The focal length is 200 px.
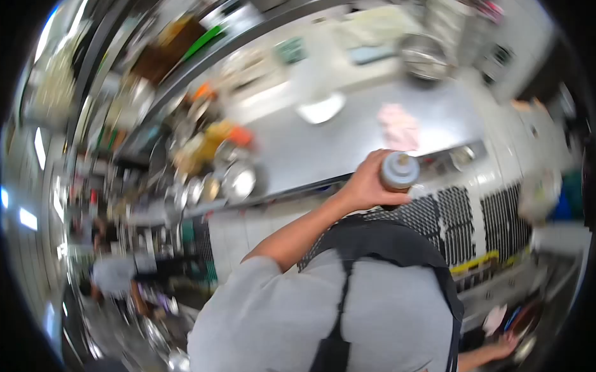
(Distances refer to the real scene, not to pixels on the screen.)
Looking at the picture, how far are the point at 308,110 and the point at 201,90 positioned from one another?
0.66 m

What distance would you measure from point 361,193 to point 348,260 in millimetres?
145

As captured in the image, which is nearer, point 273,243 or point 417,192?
point 273,243

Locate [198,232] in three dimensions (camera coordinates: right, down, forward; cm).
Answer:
(-113.5, 53.5, 198.7)

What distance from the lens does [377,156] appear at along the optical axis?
360 millimetres

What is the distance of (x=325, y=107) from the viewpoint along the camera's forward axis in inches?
26.48

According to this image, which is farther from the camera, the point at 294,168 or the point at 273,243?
the point at 294,168

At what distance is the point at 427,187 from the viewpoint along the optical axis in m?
1.23

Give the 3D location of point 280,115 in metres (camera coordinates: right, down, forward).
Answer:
(-0.076, -0.306, 0.808)

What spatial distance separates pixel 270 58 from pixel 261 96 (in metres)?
0.22

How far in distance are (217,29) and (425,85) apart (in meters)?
0.73

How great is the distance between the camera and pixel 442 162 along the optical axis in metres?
1.01

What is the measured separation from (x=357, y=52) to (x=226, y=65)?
676mm

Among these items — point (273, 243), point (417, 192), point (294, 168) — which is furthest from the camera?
point (417, 192)

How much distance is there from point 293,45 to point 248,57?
0.24m

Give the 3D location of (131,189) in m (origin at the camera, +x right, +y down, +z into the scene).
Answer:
(-1.941, 0.057, 1.651)

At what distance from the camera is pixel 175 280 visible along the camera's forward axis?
72.92 inches

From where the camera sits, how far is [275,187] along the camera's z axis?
2.705ft

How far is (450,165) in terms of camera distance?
3.414 ft

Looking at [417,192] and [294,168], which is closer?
[294,168]

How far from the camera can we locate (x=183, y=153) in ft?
2.51

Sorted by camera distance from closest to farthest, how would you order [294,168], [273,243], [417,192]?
[273,243], [294,168], [417,192]

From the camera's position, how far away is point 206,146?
75.8 centimetres
